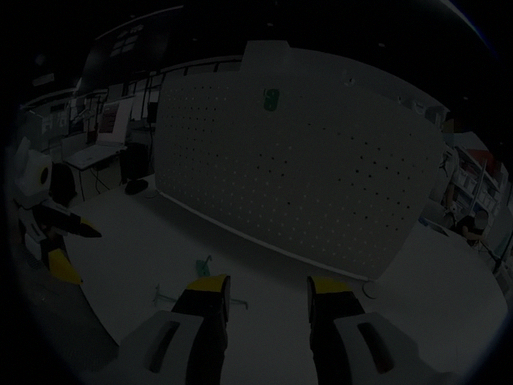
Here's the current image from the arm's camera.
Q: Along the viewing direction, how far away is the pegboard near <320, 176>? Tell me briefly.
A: The camera is 29.4 centimetres from the pegboard near <320, 176>.
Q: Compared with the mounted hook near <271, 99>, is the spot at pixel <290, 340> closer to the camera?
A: yep
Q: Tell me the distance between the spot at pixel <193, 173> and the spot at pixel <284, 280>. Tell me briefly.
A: About 33.6 centimetres.
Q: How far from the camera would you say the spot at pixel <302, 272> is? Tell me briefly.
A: 33.6 centimetres.
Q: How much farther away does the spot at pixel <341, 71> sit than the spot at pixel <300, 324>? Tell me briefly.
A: It's 171.2 centimetres deeper.
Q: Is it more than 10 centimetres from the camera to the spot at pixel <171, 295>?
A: yep
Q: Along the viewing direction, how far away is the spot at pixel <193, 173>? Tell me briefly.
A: The spot at pixel <193, 173> sits about 40.7 centimetres away.
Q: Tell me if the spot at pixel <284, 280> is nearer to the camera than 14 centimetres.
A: nope
